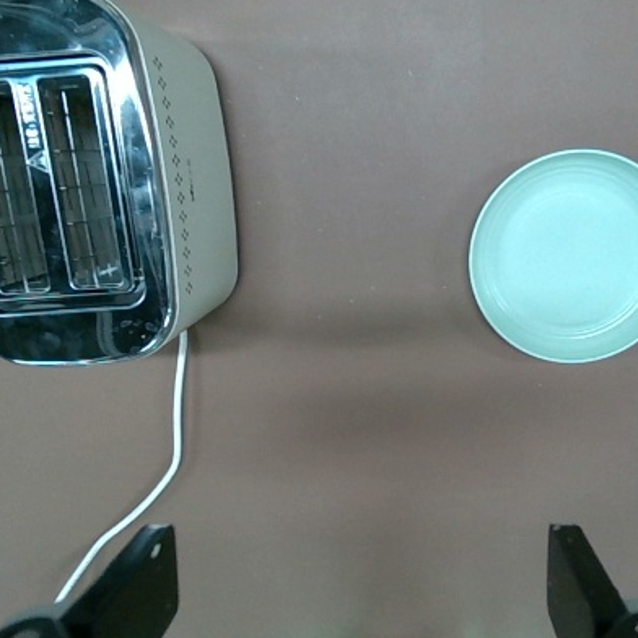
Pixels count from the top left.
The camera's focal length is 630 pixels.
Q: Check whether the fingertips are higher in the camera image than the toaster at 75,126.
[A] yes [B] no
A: B
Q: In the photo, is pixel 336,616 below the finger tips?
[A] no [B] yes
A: B
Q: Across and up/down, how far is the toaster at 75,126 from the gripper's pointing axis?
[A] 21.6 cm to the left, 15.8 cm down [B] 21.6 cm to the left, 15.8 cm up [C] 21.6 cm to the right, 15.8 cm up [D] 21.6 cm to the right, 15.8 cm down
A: B
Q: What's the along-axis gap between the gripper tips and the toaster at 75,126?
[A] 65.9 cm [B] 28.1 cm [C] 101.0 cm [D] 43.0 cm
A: B
